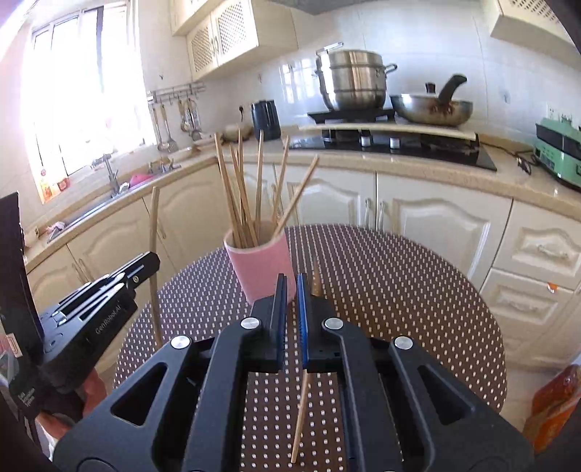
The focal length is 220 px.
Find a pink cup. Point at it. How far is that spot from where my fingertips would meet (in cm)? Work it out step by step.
Where the fingertips would meet: pixel (294, 285), depth ≈ 12.9 cm
Pink cup: pixel (259, 266), depth ≈ 27.0 cm
Forward = object depth - fingertip depth = 27.0 - 12.9 = 14.1 cm
Right of the fingertips ≈ -4.2 cm
Down from the fingertips ≈ 1.6 cm
Distance = √(forward² + right² + down²) = √(14.1² + (-4.2)² + 1.6²) = 14.8 cm
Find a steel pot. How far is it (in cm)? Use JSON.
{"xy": [352, 76], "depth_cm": 64.0}
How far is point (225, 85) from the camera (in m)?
1.476
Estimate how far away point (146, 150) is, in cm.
119.4
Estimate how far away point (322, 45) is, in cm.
94.3
